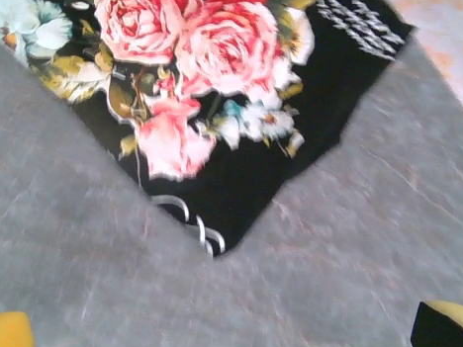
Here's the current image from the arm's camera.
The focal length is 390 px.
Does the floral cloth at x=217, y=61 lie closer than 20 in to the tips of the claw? Yes
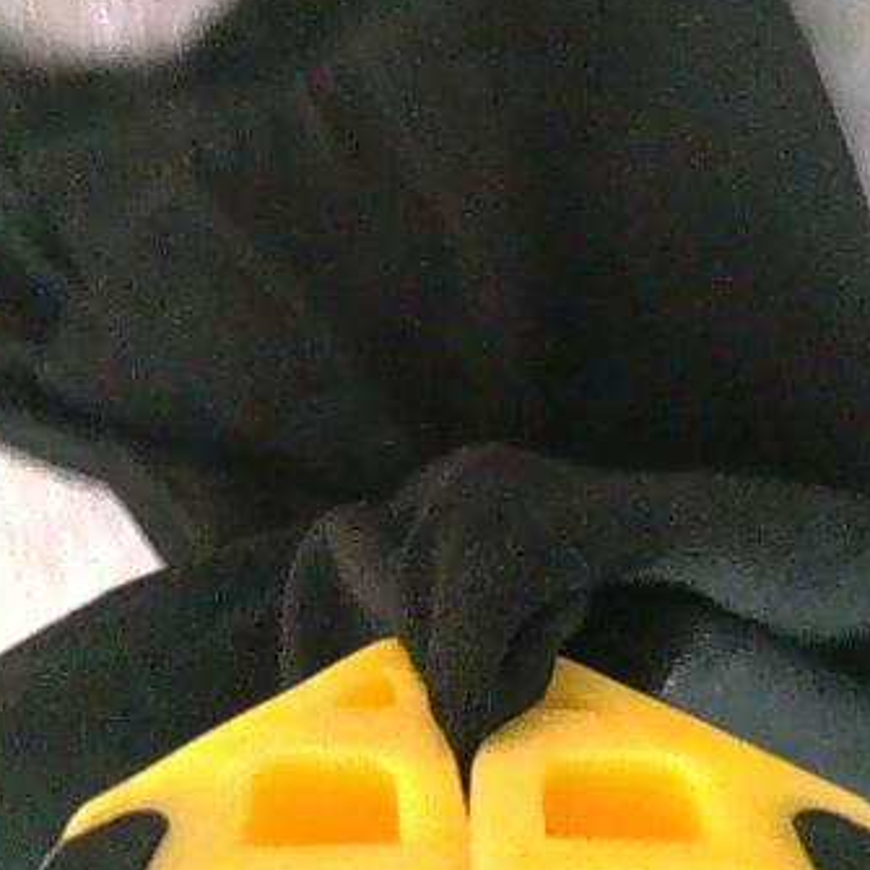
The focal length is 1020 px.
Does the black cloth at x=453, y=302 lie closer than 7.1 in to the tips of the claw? Yes
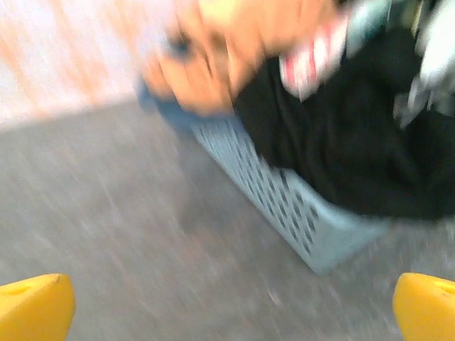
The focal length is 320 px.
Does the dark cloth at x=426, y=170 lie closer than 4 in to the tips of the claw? No
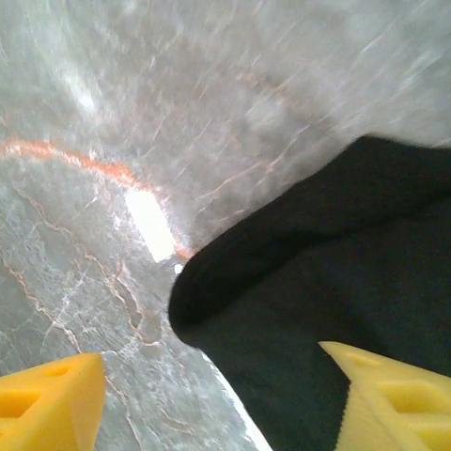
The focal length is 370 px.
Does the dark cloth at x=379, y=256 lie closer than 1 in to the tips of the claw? No
